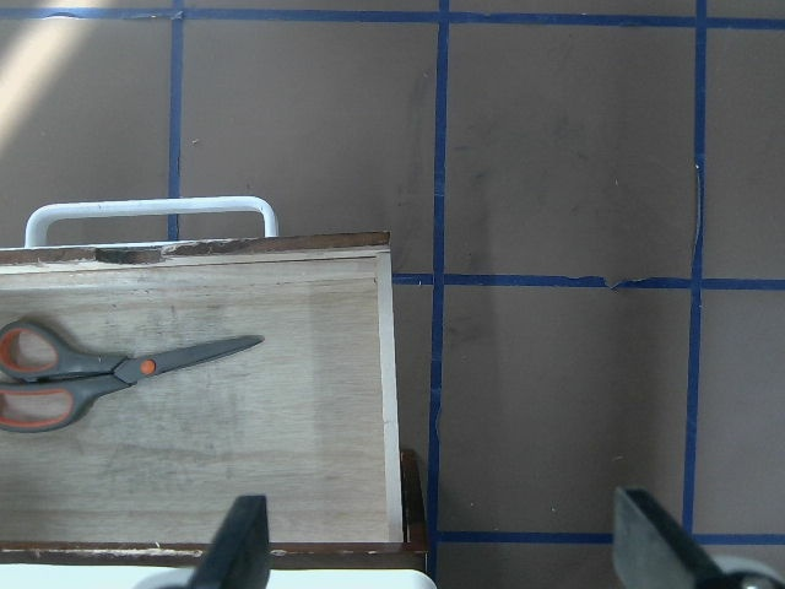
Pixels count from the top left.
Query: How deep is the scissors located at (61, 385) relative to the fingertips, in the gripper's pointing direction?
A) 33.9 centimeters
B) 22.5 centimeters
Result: B
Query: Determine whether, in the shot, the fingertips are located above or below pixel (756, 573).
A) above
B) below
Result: A
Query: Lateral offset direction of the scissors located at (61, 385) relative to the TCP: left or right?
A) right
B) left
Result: B
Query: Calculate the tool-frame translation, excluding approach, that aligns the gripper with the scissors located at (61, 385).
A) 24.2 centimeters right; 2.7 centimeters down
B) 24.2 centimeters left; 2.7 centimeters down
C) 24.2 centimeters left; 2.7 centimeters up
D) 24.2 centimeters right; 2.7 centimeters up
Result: B
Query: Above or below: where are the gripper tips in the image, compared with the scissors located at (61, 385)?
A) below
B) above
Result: A
